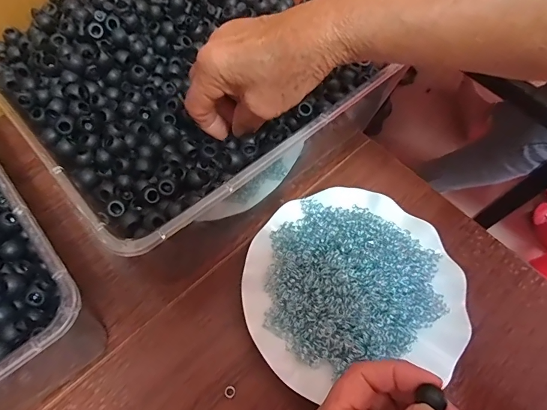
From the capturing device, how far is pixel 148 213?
245 millimetres

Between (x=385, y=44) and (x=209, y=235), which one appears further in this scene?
(x=209, y=235)

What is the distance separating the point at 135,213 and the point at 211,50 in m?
0.117

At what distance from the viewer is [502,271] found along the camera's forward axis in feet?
1.174

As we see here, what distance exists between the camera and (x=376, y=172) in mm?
395

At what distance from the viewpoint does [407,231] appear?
1.110 feet

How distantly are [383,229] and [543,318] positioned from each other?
16.1 centimetres

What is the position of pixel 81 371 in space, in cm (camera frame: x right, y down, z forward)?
(-15.3, 13.2, 28.2)

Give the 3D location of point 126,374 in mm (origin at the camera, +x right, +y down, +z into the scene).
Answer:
(-118, 135, 285)

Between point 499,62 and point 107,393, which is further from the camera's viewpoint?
point 107,393

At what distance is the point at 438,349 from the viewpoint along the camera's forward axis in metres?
0.295

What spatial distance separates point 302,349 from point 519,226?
3.162 ft

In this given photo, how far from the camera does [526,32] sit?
0.198 meters

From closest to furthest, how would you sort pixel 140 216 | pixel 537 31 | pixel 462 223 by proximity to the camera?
pixel 537 31 < pixel 140 216 < pixel 462 223

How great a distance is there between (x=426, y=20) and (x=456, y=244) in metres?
0.239

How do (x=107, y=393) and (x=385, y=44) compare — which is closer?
(x=385, y=44)

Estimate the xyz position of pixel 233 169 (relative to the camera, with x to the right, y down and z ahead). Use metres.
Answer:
(-0.029, -0.026, 0.270)

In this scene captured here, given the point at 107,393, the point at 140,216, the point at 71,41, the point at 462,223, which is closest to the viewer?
the point at 140,216

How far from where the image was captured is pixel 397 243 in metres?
0.335

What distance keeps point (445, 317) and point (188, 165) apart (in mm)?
243

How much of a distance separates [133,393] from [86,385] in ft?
0.124

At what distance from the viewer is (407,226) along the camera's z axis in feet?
1.120

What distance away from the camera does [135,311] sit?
0.305m
